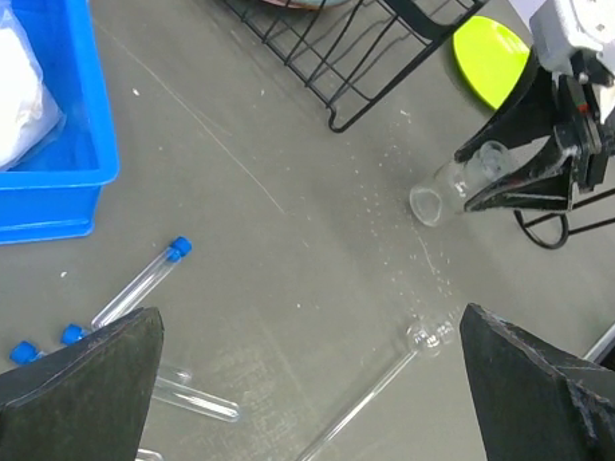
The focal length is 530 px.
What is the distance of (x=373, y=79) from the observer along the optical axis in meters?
0.551

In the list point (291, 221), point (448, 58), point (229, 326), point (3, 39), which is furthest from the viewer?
point (448, 58)

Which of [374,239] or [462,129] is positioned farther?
[462,129]

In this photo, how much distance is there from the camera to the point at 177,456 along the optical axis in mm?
322

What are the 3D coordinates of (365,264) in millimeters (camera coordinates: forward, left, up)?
(450, -49, -30)

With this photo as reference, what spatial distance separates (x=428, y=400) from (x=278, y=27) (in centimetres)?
37.0

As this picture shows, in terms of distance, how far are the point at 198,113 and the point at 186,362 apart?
20.4 cm

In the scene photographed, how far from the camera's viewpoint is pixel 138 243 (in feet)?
1.204

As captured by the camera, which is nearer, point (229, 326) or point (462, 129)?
point (229, 326)

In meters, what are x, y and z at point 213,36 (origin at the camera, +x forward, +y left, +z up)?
(0.475, 0.084, 0.173)

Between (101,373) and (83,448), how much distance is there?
1.5cm

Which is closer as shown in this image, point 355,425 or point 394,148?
point 355,425

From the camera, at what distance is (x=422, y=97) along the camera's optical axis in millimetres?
578

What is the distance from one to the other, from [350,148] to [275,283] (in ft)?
0.540

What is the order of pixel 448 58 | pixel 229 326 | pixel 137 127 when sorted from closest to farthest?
pixel 229 326
pixel 137 127
pixel 448 58

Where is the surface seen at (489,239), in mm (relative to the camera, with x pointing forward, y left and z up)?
(537, -187, -9)

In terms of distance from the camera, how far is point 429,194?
1.603 feet

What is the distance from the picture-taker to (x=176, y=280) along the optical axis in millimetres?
368

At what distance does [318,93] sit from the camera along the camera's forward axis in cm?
50.0

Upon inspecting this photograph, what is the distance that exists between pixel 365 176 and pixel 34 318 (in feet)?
0.986

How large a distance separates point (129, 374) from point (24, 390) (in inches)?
1.52

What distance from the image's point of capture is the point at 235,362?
364 mm

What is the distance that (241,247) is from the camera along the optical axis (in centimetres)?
40.3
